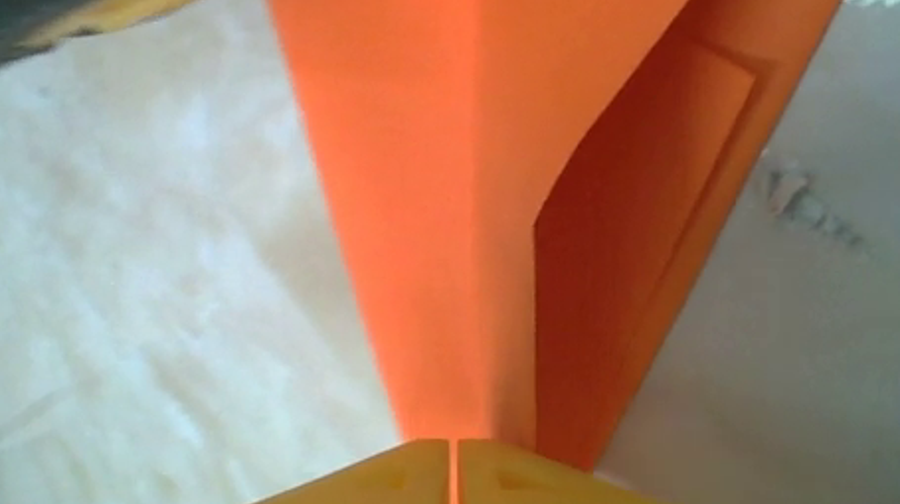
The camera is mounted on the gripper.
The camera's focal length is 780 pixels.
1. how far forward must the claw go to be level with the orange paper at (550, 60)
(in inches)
approximately 0.8 in
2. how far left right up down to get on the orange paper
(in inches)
right: 0.4 in, up: 1.8 in
